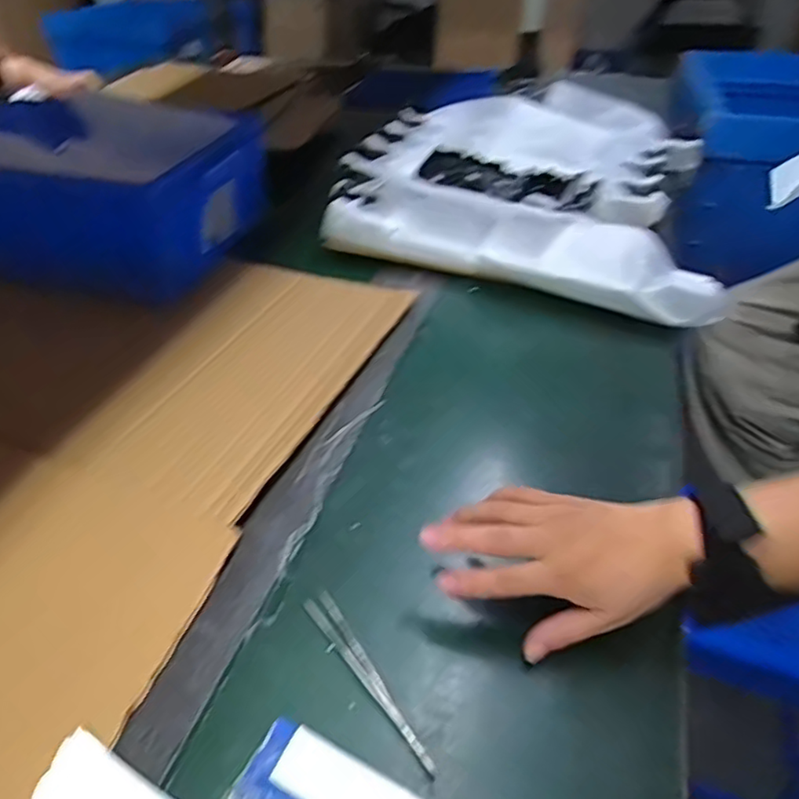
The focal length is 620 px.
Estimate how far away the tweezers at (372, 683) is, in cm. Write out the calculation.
Edges: (307, 598), (437, 775)
Actual span parallel to the image plane ~ 13.4 cm
Span in pixels = sqrt((437 - 307)**2 + (775 - 598)**2) = 220 px
Distance from the camera = focal length * actual span / span in pixels = 620 * 13.4 / 220 = 37.8 cm
